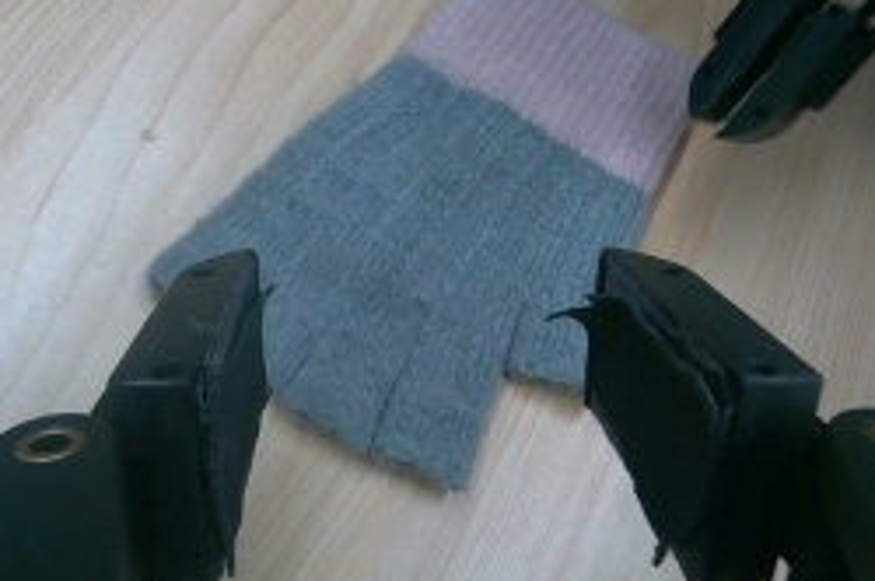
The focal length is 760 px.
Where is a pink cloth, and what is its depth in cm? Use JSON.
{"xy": [523, 43], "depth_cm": 24.1}
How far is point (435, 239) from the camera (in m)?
0.20
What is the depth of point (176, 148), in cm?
20.9
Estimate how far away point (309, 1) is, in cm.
23.8
